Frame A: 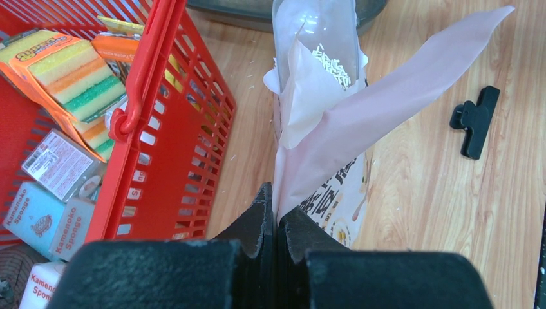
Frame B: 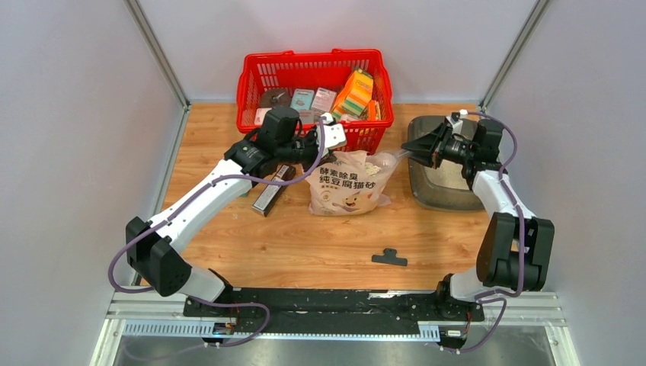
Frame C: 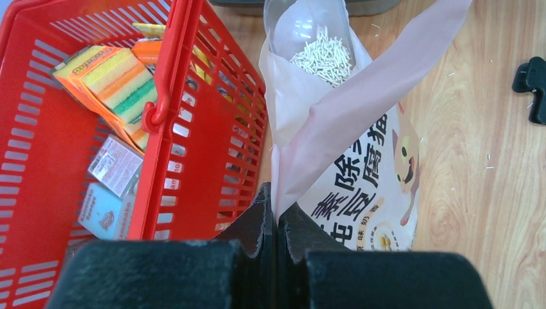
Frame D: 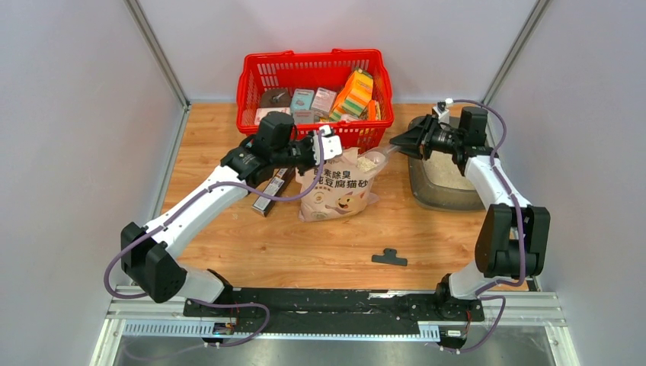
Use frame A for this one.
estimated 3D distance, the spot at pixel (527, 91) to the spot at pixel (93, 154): 572 millimetres
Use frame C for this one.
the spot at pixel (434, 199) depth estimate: 334 millimetres
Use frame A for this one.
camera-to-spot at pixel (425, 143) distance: 375 millimetres
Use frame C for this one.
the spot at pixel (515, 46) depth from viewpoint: 326 millimetres
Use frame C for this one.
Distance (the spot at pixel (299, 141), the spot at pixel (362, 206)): 105 millimetres
